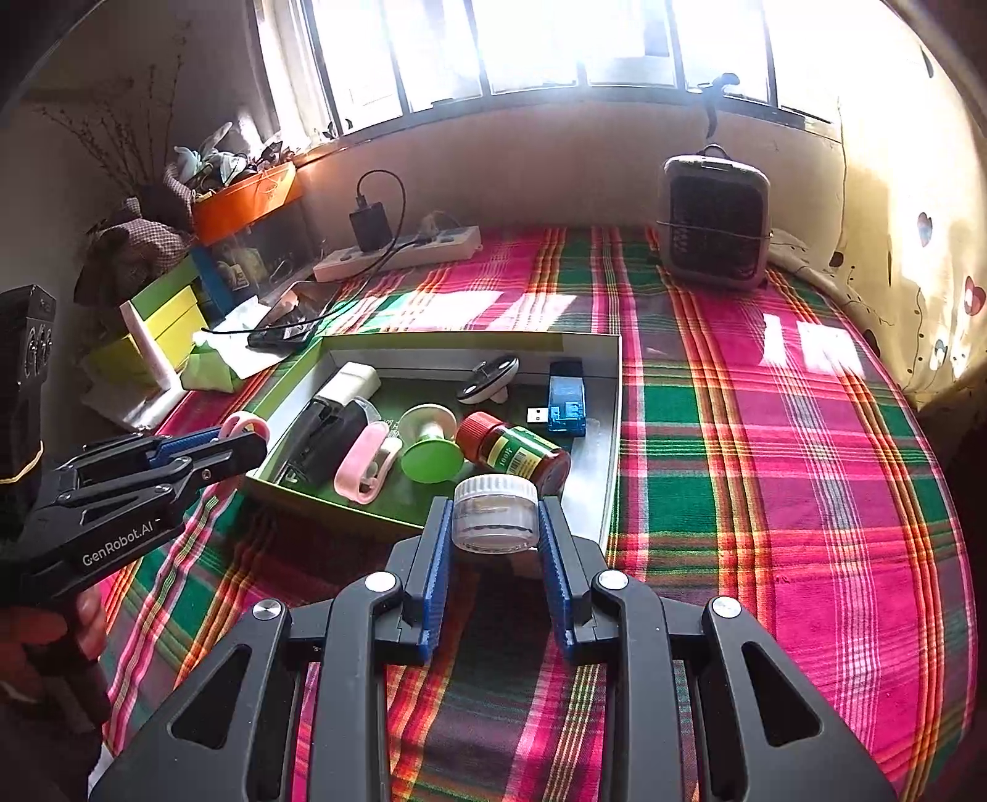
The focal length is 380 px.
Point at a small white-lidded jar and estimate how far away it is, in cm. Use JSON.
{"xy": [495, 508], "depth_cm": 11.0}
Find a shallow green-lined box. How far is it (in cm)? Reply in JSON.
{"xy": [419, 366], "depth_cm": 28.0}
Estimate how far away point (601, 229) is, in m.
0.485
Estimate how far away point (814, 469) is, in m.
0.165
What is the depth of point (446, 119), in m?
0.447
